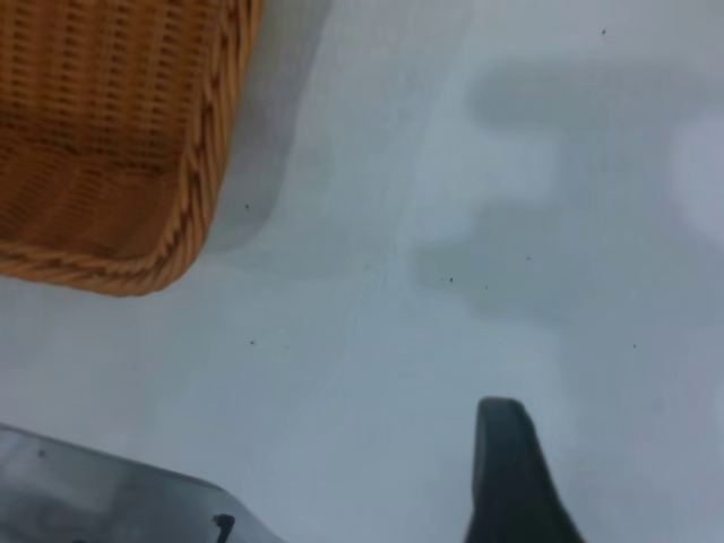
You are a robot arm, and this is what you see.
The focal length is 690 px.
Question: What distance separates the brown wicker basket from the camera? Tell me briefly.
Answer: Approximately 13 inches.

